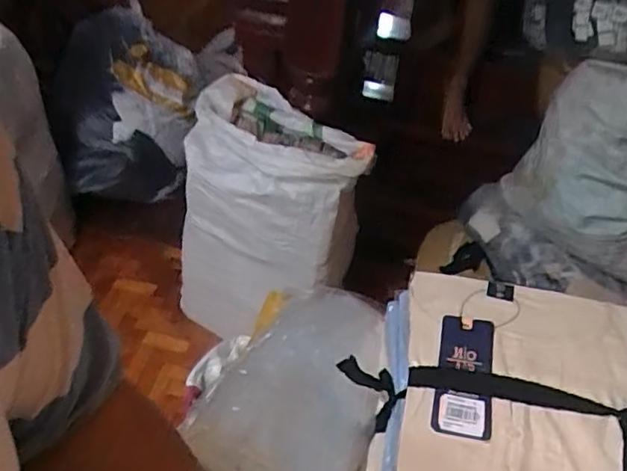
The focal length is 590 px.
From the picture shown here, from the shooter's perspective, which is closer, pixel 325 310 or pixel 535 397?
pixel 535 397

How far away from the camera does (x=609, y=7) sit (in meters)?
1.288

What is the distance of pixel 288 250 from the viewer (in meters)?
1.377

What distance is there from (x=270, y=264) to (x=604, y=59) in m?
0.970

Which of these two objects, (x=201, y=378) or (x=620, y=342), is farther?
(x=201, y=378)

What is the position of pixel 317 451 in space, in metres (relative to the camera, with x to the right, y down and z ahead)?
(0.004, 0.211, 0.577)

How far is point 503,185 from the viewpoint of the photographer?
1563mm

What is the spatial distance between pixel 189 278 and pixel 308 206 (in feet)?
1.891

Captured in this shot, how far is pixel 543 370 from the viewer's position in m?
0.508

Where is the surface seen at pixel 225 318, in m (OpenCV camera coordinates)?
(-0.245, 0.232, 1.653)

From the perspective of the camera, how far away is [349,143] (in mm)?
1335

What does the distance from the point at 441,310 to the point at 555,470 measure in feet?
0.534

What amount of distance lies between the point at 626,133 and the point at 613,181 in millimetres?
116

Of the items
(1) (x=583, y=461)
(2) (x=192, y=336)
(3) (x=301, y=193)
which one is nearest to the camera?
(1) (x=583, y=461)

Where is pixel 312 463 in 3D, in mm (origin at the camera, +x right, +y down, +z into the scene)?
(-1, 219, 570)

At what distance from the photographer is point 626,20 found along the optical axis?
4.366 feet

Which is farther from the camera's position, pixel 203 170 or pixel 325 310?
pixel 203 170

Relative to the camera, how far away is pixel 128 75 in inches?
72.57

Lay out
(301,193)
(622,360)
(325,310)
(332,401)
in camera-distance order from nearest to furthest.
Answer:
(622,360), (332,401), (325,310), (301,193)

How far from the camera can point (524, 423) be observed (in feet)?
1.534

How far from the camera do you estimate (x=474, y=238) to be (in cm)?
160.7

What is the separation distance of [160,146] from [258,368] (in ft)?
4.520

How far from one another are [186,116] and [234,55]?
0.830 meters
